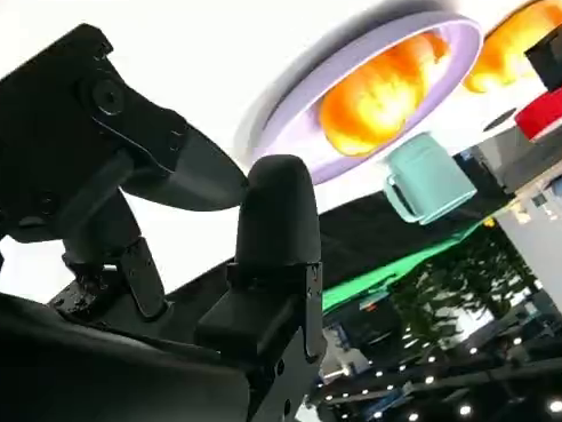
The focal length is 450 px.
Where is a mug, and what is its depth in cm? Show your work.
Pixel: (431, 180)
Edge pixels: (391, 204), (452, 159)
Span in pixels = √((452 - 391)² + (204 - 159)²) = 76 px
Real span ≈ 9.2 cm
Distance from the camera = focal length × real span / span in pixels = 450 × 9.2 / 76 = 54.5 cm
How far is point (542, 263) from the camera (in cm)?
241.7
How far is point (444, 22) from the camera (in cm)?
26.2
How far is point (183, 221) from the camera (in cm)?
40.7
